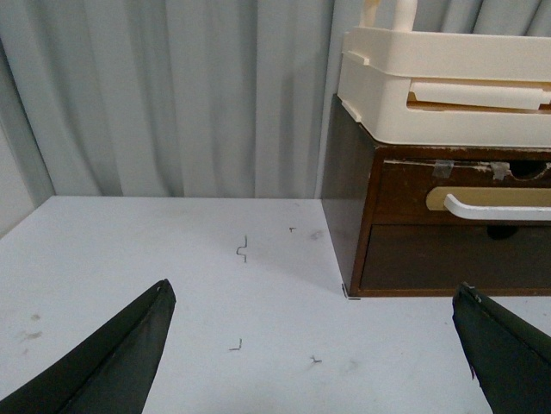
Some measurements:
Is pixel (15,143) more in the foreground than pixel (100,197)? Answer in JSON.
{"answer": true}

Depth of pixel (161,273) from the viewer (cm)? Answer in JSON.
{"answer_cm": 50.7}

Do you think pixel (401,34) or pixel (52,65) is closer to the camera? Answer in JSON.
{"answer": "pixel (401,34)"}

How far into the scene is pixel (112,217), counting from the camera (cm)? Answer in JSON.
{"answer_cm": 63.8}

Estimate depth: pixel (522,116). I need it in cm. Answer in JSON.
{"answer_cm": 35.5}

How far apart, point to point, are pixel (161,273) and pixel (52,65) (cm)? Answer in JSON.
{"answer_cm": 38.8}

